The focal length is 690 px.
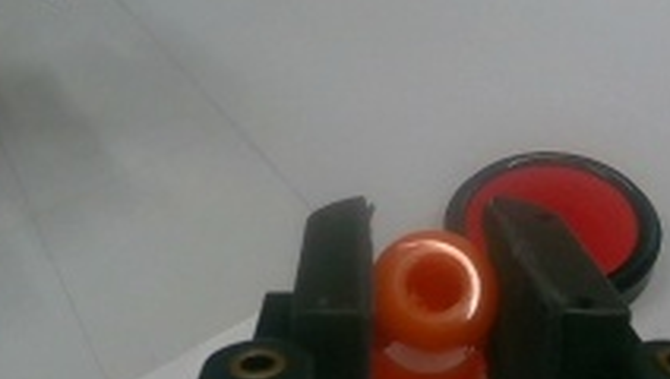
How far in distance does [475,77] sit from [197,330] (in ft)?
0.55

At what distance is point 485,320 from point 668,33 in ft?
0.89

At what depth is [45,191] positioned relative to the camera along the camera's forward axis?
0.981 ft

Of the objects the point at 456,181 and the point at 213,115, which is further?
the point at 213,115

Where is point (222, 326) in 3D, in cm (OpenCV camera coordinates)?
(-3.7, 4.6, 23.0)

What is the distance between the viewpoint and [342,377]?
7.5 centimetres

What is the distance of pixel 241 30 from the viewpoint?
0.37 metres

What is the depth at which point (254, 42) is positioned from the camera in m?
0.36

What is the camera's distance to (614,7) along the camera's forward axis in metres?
0.33

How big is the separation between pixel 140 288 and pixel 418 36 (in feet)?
0.60

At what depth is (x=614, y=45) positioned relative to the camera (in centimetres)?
31.0

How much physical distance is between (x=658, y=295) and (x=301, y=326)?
17.1 cm

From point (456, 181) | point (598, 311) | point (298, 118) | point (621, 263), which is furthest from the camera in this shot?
point (298, 118)

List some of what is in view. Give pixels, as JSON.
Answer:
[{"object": "small orange ring", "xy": [428, 292]}]

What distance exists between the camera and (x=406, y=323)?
0.09 meters

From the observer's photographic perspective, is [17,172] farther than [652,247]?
Yes

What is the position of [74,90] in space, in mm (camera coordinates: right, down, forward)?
(-132, -50, 357)

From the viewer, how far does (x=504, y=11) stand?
34.6 centimetres
